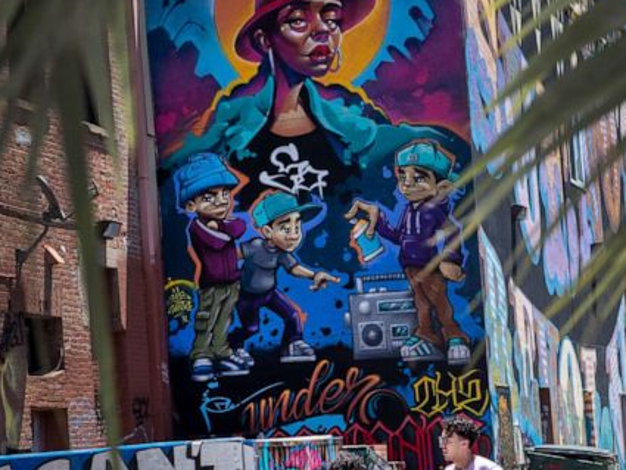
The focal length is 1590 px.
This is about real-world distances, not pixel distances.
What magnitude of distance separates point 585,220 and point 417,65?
9474 millimetres

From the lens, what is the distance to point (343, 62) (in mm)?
25303

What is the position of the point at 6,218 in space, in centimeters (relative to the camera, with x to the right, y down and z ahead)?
(-364, -18, 1942)

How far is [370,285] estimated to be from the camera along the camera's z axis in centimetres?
2460

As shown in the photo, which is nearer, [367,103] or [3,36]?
[3,36]

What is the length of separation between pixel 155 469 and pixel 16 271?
347 centimetres

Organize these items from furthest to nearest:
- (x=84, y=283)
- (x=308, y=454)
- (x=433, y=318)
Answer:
1. (x=433, y=318)
2. (x=308, y=454)
3. (x=84, y=283)

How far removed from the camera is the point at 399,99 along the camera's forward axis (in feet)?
81.8

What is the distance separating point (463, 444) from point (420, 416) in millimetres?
14130

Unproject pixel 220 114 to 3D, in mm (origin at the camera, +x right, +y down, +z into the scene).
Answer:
(-1452, -1903, 25483)

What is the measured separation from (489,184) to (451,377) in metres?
22.4

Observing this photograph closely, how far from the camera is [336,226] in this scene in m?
24.9

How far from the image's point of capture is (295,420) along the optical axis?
24813mm

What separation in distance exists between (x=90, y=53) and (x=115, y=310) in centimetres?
2183

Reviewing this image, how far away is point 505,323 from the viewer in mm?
25948

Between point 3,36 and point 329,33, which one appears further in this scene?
point 329,33

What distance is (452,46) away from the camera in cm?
2492

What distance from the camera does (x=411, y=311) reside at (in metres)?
24.4

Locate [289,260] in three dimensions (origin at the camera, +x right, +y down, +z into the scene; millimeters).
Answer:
(-363, 394, 25003)

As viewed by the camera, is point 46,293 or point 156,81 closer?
point 46,293

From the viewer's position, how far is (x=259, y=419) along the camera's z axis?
2493 cm

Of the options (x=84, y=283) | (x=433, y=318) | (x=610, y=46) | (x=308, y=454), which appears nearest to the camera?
(x=84, y=283)

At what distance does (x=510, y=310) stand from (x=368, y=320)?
10.2ft
